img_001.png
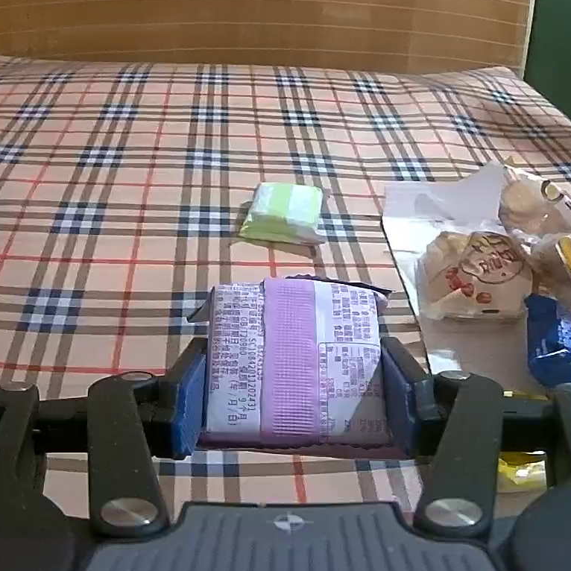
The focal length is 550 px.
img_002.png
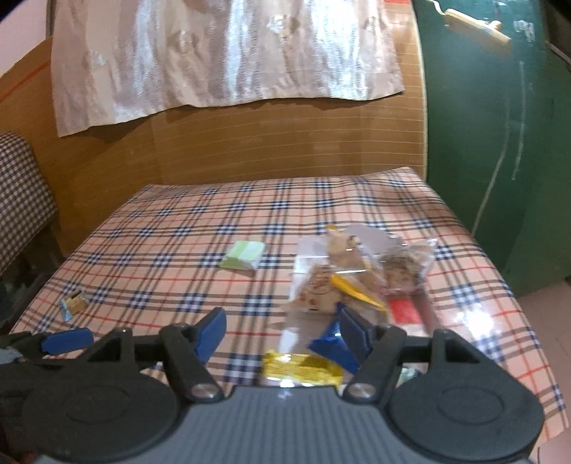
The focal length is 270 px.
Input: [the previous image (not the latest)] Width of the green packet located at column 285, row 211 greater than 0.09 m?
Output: No.
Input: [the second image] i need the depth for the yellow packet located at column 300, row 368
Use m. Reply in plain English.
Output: Approximately 0.244 m.
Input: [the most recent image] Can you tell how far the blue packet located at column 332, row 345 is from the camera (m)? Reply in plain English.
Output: Close to 0.238 m.
